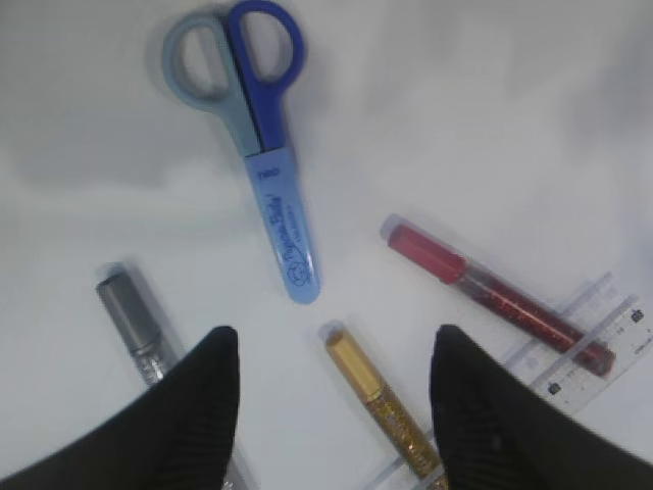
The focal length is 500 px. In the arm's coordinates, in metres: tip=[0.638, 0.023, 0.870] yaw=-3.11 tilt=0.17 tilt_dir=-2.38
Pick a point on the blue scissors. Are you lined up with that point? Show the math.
Blue scissors: at (250, 111)
Where the gripper would land: (306, 247)
Error right in the image ≈ -0.021 m
Error up in the image ≈ 0.056 m
Image right, in the arm's axes = (cos(yaw), sin(yaw)) = (cos(-3.11), sin(-3.11)) = (-1.000, -0.032)
Image up, in the arm's axes = (-sin(yaw), cos(yaw)) = (0.032, -1.000)
Move = error right × image right + error up × image up = -0.021 × (-1.000, -0.032) + 0.056 × (0.032, -1.000) = (0.023, -0.055) m
Target = tip + move = (0.638, 0.023) + (0.023, -0.055) = (0.661, -0.032) m
Length of the move = √(0.023² + (-0.055)²) = 0.060 m
Lined up (within 0.02 m)? 0.060 ≥ 0.02, so no
